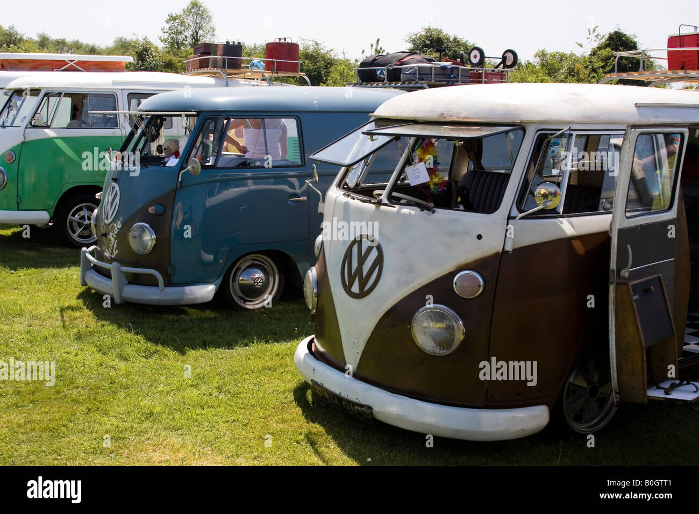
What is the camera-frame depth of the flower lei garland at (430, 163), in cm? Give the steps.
Opposite edges: (423, 139), (437, 195)
True span across the line of sight ≈ 39.4 cm
Span in pixels = sqrt((437 - 423)^2 + (195 - 139)^2) = 58 px
Focal length ≈ 720 px
Depth = focal length * true span / span in pixels = 720 * 39.4 / 58 = 489.1 cm
